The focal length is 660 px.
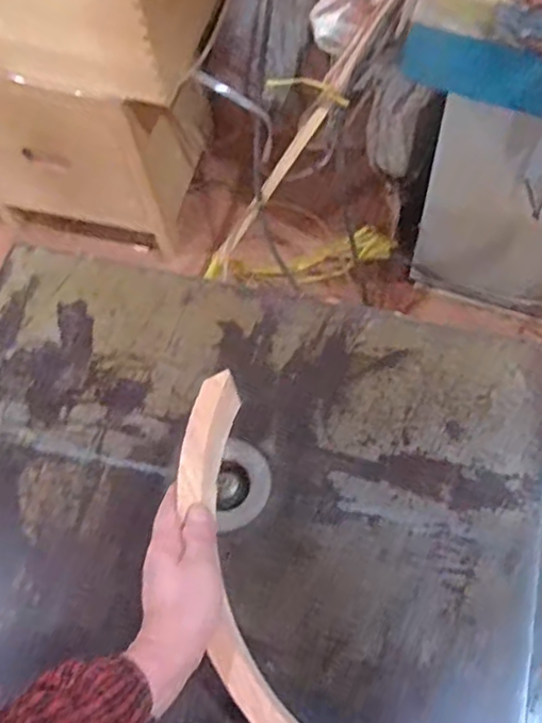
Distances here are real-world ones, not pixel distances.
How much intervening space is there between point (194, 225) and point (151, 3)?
2.247 ft

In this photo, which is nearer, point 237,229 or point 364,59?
point 364,59

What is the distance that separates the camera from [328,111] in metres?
1.181

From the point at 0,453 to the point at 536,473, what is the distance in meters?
0.548

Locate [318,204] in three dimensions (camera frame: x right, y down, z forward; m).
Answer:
(0.136, -0.412, 1.746)

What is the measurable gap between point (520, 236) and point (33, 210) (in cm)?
116.8

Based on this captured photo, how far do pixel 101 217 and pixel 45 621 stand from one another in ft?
3.837

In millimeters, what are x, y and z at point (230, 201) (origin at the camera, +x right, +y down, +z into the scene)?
(-93, -411, 1740)

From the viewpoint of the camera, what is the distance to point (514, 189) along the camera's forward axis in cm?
126.0

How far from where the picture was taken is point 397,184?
1.670 metres

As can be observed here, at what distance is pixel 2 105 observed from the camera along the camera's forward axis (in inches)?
56.26

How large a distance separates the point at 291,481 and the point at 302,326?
0.588 ft

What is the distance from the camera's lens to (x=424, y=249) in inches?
58.29

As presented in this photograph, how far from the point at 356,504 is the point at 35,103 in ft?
3.772

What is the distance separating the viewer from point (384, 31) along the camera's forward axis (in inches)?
41.39

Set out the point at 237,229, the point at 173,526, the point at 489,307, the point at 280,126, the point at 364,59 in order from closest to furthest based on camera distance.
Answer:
the point at 173,526
the point at 364,59
the point at 237,229
the point at 489,307
the point at 280,126

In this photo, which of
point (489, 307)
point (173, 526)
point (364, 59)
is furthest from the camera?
point (489, 307)

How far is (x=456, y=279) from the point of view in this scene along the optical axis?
1.526 metres

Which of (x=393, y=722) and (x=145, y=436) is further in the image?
(x=145, y=436)

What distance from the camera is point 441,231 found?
1419mm

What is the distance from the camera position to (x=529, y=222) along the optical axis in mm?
1324

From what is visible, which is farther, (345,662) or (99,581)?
(99,581)

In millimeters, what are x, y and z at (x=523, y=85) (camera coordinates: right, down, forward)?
(367, -398, 916)
